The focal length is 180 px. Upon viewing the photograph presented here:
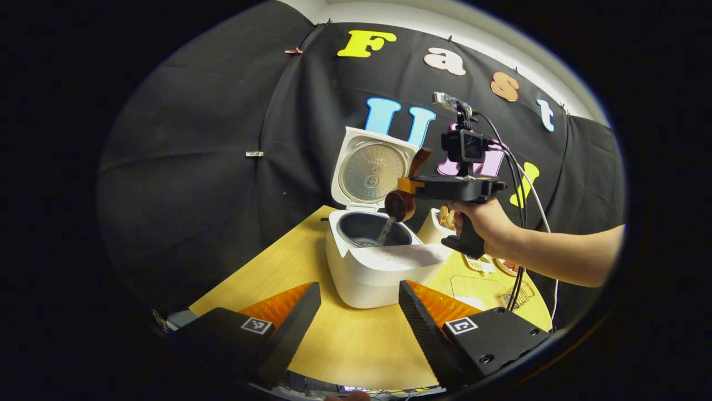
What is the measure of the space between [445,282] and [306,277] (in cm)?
43.9

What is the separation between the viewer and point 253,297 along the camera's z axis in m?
0.291

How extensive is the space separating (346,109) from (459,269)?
0.932m

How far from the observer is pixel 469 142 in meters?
0.266

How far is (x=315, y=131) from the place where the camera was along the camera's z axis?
784 millimetres

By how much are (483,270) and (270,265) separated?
30.61 inches

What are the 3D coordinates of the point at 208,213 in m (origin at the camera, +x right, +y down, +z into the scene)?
(-0.656, 0.045, 0.589)

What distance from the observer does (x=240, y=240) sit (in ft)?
2.704

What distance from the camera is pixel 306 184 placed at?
887 mm

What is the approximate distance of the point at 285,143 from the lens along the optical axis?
0.809m

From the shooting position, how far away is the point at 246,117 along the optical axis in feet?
2.014

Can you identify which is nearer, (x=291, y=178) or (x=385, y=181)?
(x=385, y=181)

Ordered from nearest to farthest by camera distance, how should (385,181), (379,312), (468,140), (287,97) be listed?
(468,140) < (379,312) < (385,181) < (287,97)

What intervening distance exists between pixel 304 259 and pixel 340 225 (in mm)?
167

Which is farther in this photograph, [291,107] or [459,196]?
[291,107]

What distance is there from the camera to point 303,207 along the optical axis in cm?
94.0

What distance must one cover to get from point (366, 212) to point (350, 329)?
1.212 ft

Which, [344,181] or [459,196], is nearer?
[459,196]

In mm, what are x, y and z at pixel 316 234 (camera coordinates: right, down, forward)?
(-142, 119, 617)

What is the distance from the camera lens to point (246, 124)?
63.1 cm

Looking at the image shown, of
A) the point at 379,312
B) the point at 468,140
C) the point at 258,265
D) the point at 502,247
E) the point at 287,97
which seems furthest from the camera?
the point at 287,97

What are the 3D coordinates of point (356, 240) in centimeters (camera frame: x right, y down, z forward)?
(0.1, 12.8, 55.3)

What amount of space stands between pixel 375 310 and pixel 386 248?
18.5cm
